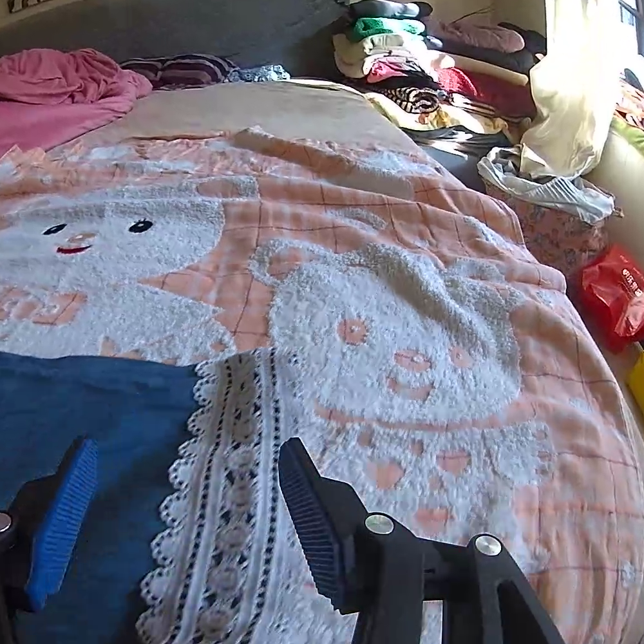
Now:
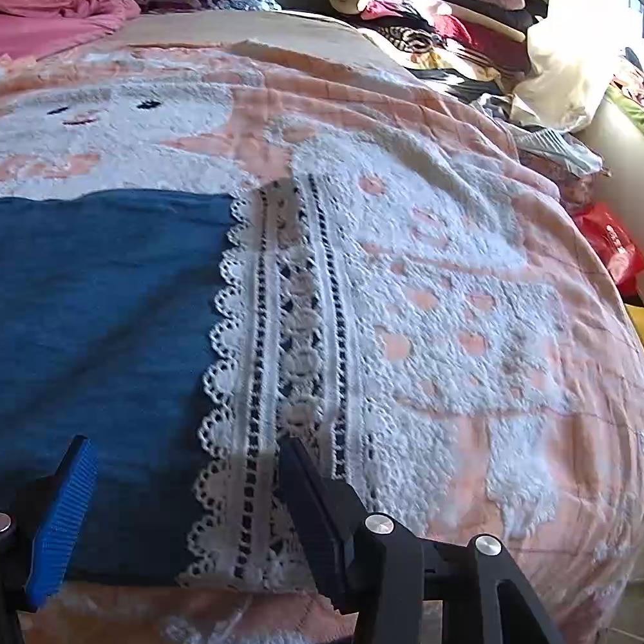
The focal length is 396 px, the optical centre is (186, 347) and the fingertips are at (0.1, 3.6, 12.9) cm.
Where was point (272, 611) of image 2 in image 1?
out of view
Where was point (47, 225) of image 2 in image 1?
[24, 396]
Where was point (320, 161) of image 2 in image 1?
[300, 305]
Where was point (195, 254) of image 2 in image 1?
[153, 443]
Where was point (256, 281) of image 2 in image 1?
[201, 487]
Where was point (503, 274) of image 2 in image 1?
[487, 421]
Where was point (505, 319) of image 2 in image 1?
[479, 479]
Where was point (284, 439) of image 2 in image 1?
[199, 639]
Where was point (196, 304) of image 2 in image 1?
[145, 509]
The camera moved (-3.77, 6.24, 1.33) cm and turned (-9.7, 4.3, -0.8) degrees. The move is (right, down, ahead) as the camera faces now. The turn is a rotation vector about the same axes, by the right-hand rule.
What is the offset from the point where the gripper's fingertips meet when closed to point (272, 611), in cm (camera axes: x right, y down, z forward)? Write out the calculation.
Same point in image 1: out of view, so can't triangulate
Depth by eye ≈ 10.9 cm
Right of the camera ≈ 2.9 cm
Down from the camera ≈ 8.9 cm
From the fingertips = (right, down, depth) − fingertips = (2.9, 8.9, 10.9) − (0.1, 3.6, 12.9) = (2.8, 5.3, -2.0) cm
Between the fingers? no
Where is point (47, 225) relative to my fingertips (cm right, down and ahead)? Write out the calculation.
Same point in image 1: (24, 396)
Lens distortion: too large to triangulate
Depth by eye ≈ 21.1 cm
Right of the camera ≈ -8.0 cm
Down from the camera ≈ -7.1 cm
From the fingertips = (right, down, depth) − fingertips = (-8.0, -7.1, 21.1) − (0.1, 3.6, 12.9) = (-8.1, -10.7, 8.2) cm
Between the fingers? no
